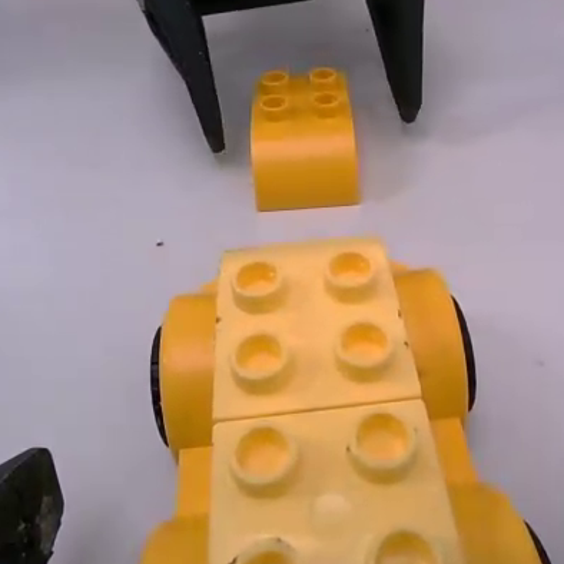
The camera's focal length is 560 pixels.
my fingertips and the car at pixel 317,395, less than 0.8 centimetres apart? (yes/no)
no
